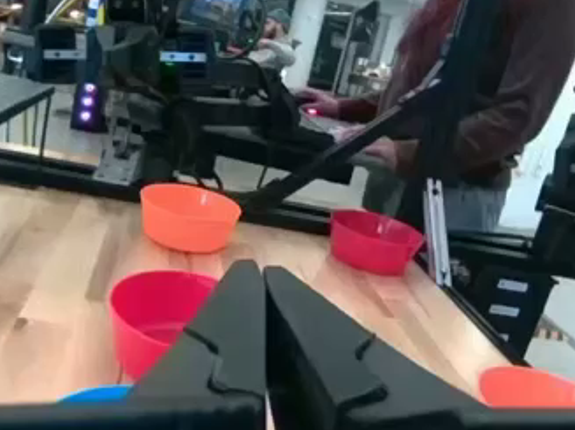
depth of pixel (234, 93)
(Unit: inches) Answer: Around 30 in
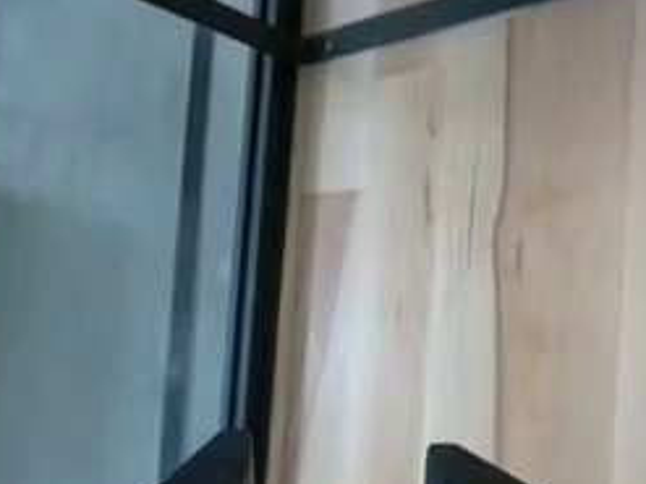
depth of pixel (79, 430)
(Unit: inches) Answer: Around 79 in
